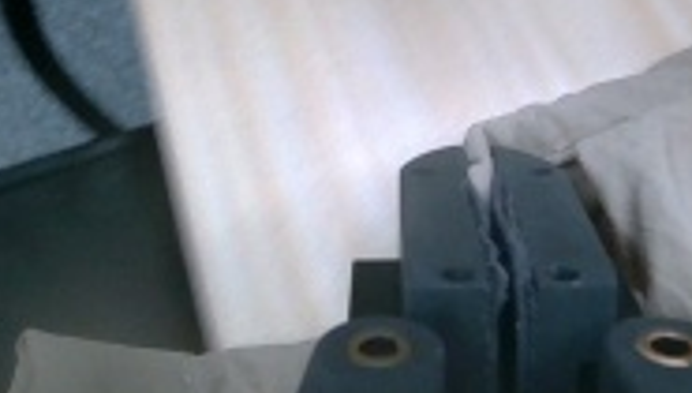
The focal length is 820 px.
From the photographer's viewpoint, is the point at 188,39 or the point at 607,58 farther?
the point at 188,39

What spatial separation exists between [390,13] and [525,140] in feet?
0.143

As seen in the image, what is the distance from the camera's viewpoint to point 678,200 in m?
0.099

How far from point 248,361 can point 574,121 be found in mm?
53

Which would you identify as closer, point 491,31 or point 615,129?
point 615,129

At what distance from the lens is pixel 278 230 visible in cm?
12.6

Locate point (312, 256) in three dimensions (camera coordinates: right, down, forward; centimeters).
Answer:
(-0.5, 0.9, 12.3)

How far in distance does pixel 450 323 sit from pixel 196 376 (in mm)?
36

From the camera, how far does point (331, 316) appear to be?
0.334ft

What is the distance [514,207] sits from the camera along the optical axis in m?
0.088

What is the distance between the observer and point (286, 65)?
13.9 centimetres

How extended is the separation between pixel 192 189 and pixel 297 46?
3.1 centimetres

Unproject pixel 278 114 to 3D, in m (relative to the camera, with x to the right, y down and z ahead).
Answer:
(-0.011, -0.014, 0.135)

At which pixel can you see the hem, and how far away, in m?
[604,114], 0.109 m

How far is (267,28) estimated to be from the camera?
0.469 ft

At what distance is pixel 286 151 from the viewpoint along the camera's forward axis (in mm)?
132

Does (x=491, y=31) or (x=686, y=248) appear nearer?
(x=686, y=248)

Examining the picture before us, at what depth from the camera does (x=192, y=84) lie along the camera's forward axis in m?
0.141
